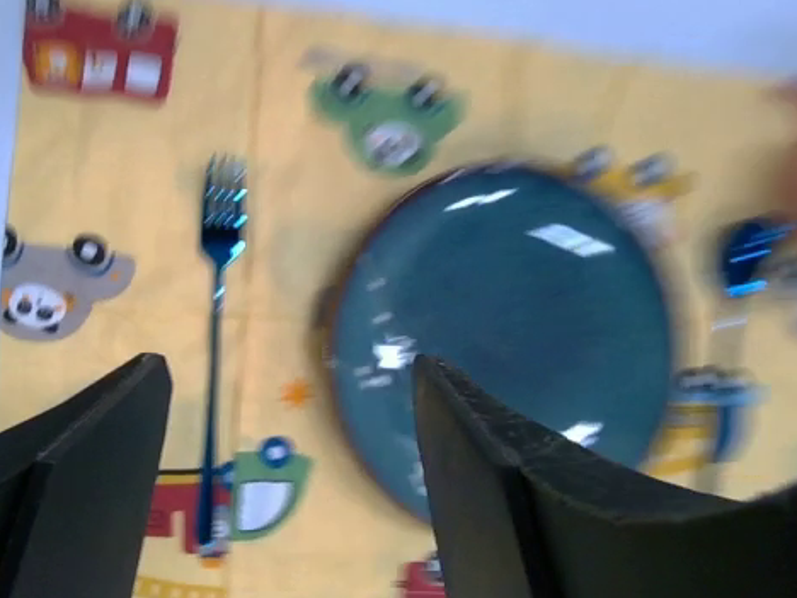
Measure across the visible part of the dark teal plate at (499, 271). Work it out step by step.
Physical size ≈ 20.4 cm
Edge pixels: (330, 372), (664, 288)
Size in pixels = √((664 - 330)² + (372 - 288)²) = 344 px
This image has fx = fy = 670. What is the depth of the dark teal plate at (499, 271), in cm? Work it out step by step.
Depth = focal length × physical size / size in pixels = 670 × 20.4 / 344 = 39.7 cm
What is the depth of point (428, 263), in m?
0.380
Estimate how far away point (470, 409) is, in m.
0.106
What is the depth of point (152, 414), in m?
0.137
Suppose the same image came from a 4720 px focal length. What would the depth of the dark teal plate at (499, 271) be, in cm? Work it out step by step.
Depth = focal length × physical size / size in pixels = 4720 × 20.4 / 344 = 279.9 cm
